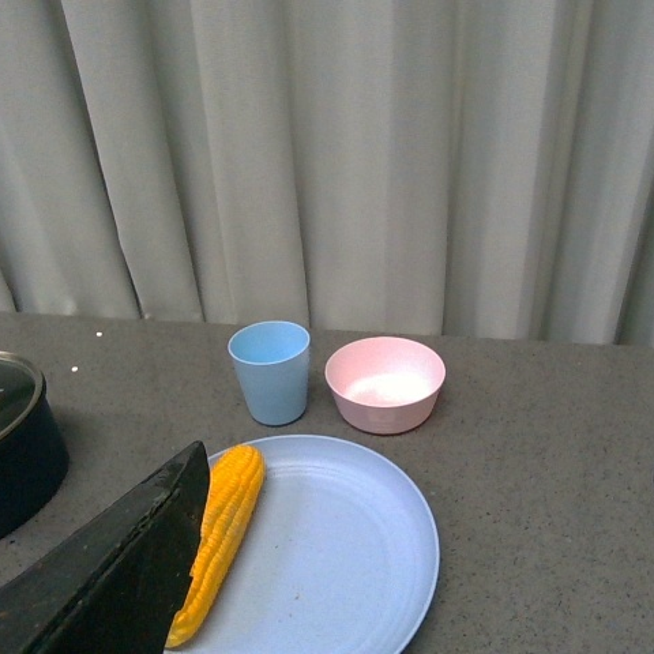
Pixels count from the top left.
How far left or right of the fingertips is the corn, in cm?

left: 11.7 cm

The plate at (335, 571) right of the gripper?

no

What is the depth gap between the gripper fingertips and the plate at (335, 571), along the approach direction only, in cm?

17.7 cm

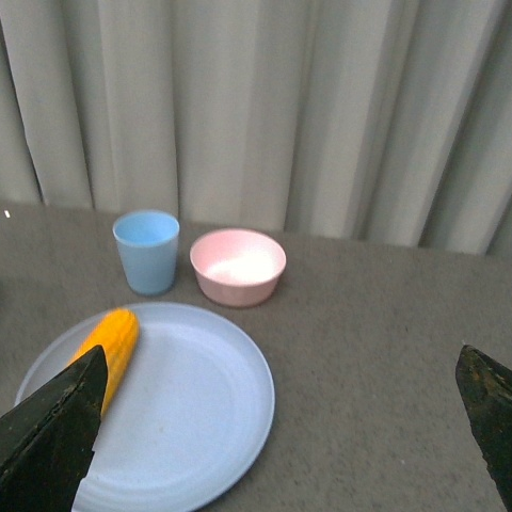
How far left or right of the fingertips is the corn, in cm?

left: 12.8 cm

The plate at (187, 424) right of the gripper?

no

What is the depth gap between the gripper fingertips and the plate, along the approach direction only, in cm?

18.0 cm

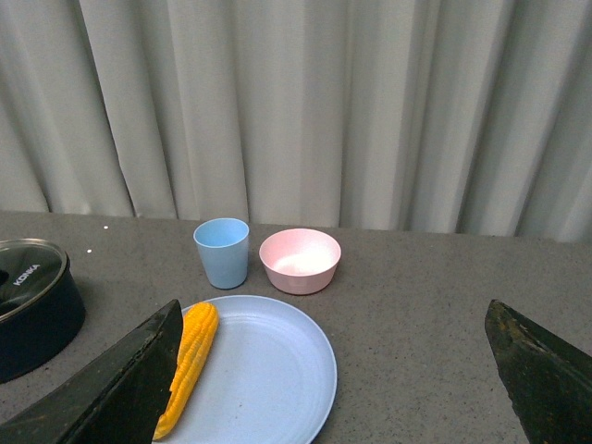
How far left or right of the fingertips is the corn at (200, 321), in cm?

left: 11.9 cm

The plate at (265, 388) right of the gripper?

no

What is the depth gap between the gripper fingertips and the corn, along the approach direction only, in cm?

23.5 cm

